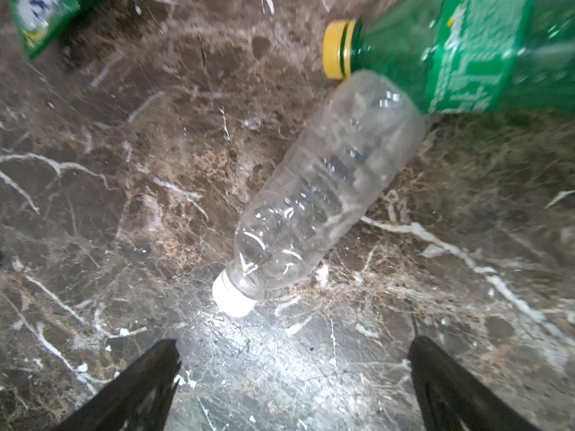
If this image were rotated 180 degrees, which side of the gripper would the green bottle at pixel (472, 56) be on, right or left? left
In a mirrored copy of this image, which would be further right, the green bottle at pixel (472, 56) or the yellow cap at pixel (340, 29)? the yellow cap
